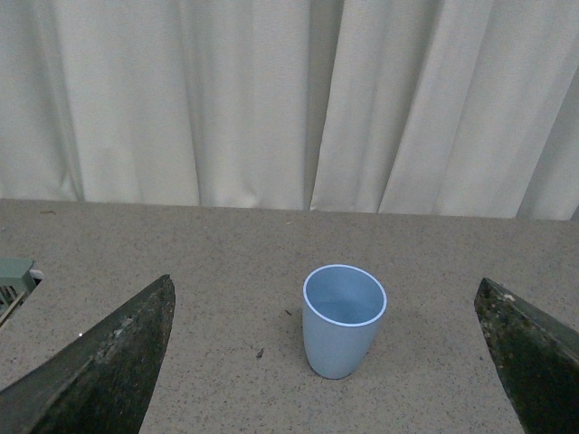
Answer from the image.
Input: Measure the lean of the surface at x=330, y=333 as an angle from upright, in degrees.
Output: 7
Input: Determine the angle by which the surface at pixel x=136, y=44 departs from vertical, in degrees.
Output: 2
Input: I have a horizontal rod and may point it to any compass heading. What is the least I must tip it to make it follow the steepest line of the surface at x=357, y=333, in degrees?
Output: 83
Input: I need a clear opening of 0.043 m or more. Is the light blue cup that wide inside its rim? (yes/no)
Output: Yes.
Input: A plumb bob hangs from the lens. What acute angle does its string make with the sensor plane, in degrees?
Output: 33
